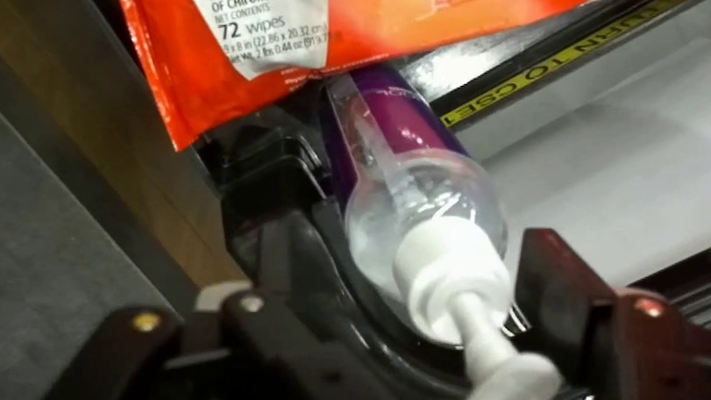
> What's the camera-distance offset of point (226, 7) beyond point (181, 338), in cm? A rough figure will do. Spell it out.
fourteen centimetres
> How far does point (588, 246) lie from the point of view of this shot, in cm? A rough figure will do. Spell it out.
thirty-six centimetres
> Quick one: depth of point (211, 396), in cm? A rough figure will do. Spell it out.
eleven centimetres
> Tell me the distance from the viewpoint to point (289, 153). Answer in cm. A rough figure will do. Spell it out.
thirty-one centimetres
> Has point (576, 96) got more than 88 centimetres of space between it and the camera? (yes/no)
no
